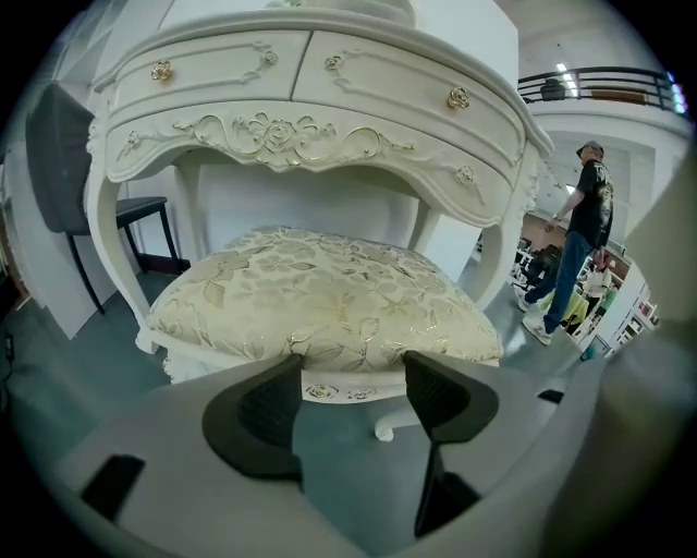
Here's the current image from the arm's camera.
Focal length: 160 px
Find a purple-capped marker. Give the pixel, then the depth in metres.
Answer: No purple-capped marker visible
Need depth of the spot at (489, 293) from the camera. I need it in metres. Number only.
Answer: 0.319
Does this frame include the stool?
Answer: Yes
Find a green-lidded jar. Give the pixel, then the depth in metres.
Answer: Can't see any green-lidded jar
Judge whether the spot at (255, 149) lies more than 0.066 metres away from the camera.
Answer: Yes
